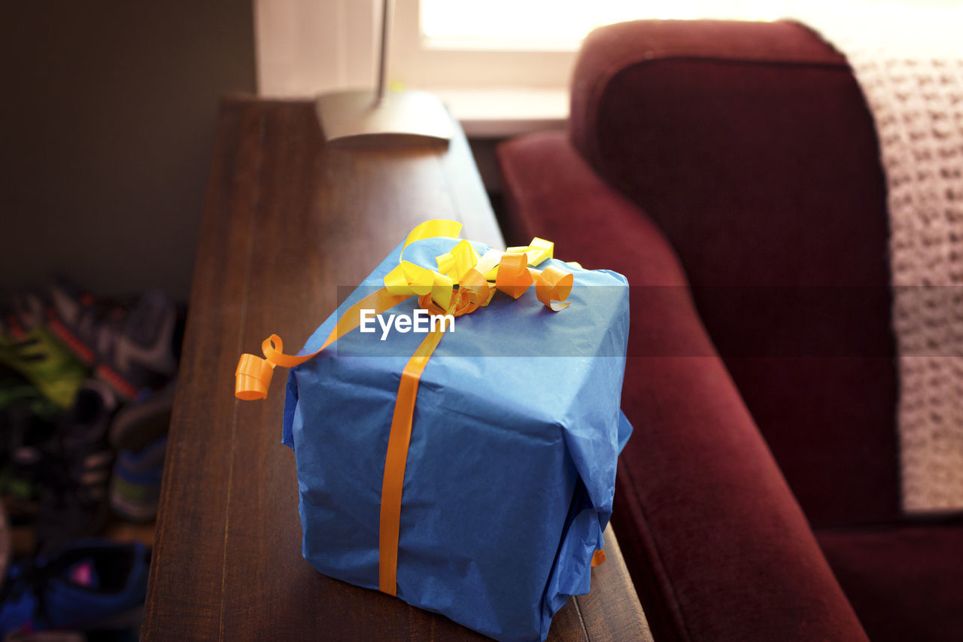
> Depth of the blue shoe at column 141, row 455 from the viewer?
108.0 centimeters.
